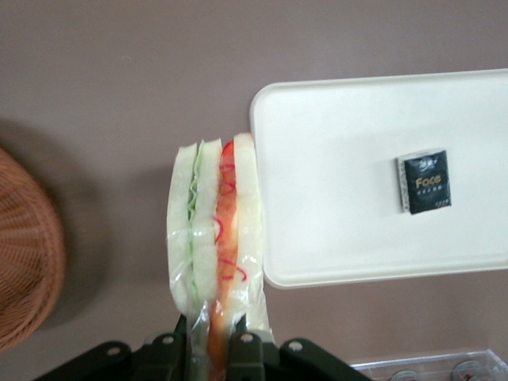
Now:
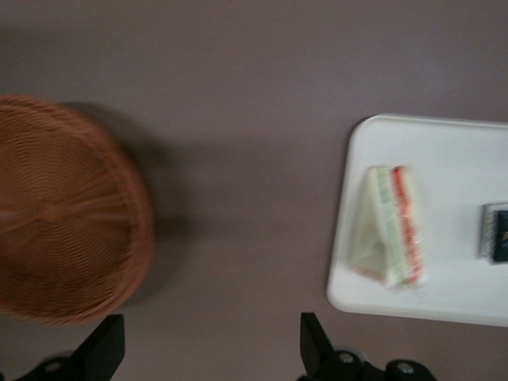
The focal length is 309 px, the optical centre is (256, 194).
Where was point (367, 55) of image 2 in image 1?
[249, 26]
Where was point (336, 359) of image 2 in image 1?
on the gripper
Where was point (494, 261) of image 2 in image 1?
[413, 211]
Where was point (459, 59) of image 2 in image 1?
[338, 19]
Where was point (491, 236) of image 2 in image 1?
[407, 187]
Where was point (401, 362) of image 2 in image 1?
on the gripper
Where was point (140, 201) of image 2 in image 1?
[39, 208]
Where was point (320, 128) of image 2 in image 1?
[218, 106]
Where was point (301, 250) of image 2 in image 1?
hidden
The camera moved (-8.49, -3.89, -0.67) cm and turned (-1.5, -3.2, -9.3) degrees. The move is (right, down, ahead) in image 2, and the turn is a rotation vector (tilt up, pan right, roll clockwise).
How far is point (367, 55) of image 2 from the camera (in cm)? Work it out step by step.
Same point in image 1: (249, 26)
Lens distortion: small
Without the rotation = (249, 26) rotated by (1.5, 3.2, 9.3) degrees = (295, 17)
Shift in x = 295 − 367 = -72 px
Pixels from centre = 295 − 256 = 39 px
Depth = (focal length × move right − pixels from centre × move ahead) / shift = (309 × (-8.49) − 39 × (-0.67)) / (-72) = (-2623.41 − (-26.13)) / (-72) = -2597.28 / (-72) = 36.1 cm
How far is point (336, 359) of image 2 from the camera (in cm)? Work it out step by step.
Same point in image 1: it moves with the camera, so can't triangulate
Estimated depth ≈ 10.2 cm
